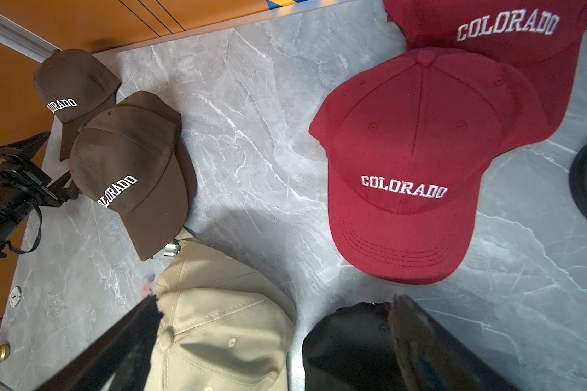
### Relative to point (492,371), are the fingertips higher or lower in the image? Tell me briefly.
The fingertips are higher in the image.

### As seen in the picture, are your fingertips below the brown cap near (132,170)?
Yes.

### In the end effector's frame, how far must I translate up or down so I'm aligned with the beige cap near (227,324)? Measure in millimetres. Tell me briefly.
The gripper should go 144mm down.

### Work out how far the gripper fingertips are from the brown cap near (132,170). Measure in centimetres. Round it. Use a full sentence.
Distance from the claw tips to the brown cap near (132,170) is estimated at 35cm.

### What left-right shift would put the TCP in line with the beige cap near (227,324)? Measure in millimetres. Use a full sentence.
The arm's lateral step to align the jaws with the beige cap near (227,324) is 49mm to the left.

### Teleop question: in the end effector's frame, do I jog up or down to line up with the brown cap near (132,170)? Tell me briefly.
Shift down.

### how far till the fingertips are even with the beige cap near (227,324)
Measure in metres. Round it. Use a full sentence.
Depth-wise, along the approach, the beige cap near (227,324) lies in front of the fingers by 0.09m.

